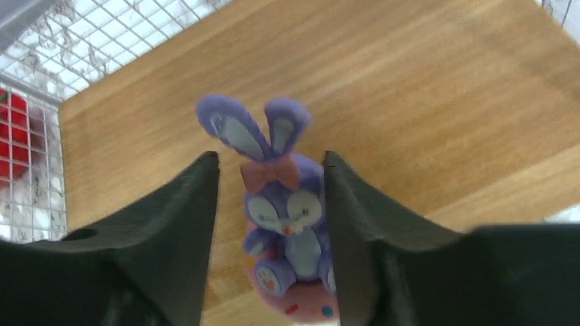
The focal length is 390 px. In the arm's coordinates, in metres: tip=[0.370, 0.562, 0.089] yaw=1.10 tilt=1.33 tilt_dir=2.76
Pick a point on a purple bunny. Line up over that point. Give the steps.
Purple bunny: at (282, 180)
Where the gripper would land: (270, 161)
Error right in the image ≈ 0.004 m
Error up in the image ≈ -0.008 m
Image right, in the arm's axes = (cos(yaw), sin(yaw)) = (cos(1.10), sin(1.10)) = (0.454, 0.891)
Image up, in the arm's axes = (-sin(yaw), cos(yaw)) = (-0.891, 0.454)
Move = error right × image right + error up × image up = 0.004 × (0.454, 0.891) + (-0.008) × (-0.891, 0.454) = (0.009, 0.000) m
Goal = tip + move = (0.370, 0.562) + (0.009, 0.000) = (0.379, 0.562) m
Length of the move = √(0.009² + 0.000²) = 0.009 m
Lined up to begin with (within 0.02 m)? 0.009 < 0.02, so yes
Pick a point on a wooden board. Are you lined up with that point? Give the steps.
Wooden board: at (431, 72)
Where the gripper would land: (270, 161)
Error right in the image ≈ 0.065 m
Error up in the image ≈ 0.053 m
Image right, in the arm's axes = (cos(yaw), sin(yaw)) = (cos(1.10), sin(1.10)) = (0.454, 0.891)
Image up, in the arm's axes = (-sin(yaw), cos(yaw)) = (-0.891, 0.454)
Move = error right × image right + error up × image up = 0.065 × (0.454, 0.891) + 0.053 × (-0.891, 0.454) = (-0.018, 0.082) m
Goal = tip + move = (0.370, 0.562) + (-0.018, 0.082) = (0.352, 0.644) m
Length of the move = √((-0.018)² + 0.082²) = 0.084 m
Lined up (within 0.02 m)? 0.084 ≥ 0.02, so no
